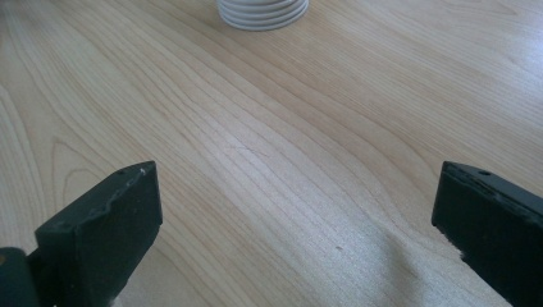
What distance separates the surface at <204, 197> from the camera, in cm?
Measured from the camera, the surface at <204, 197> is 13.5 cm away.
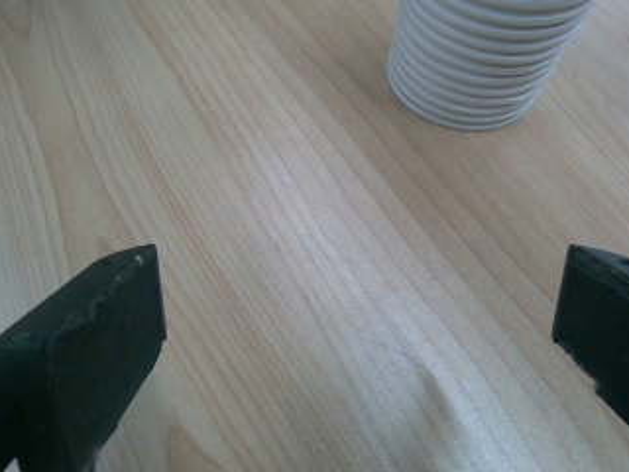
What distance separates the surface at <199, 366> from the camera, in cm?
Measured from the camera, the surface at <199, 366> is 13.9 cm away.
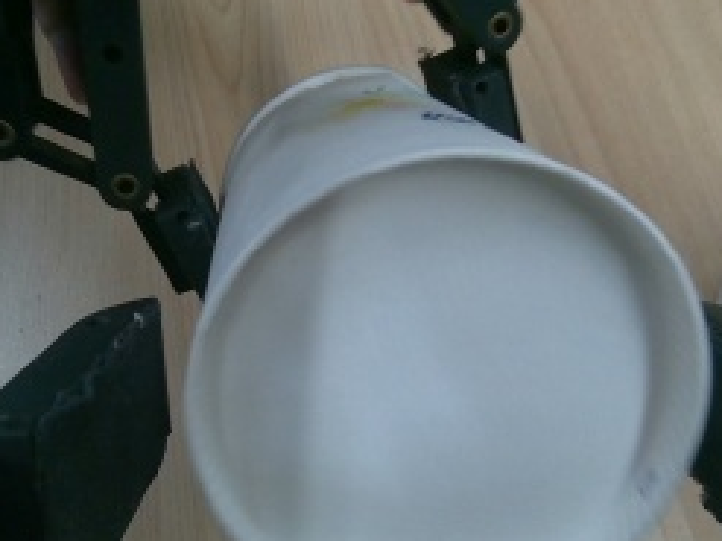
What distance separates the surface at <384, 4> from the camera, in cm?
Measured from the camera, the surface at <384, 4> is 26.1 cm away.
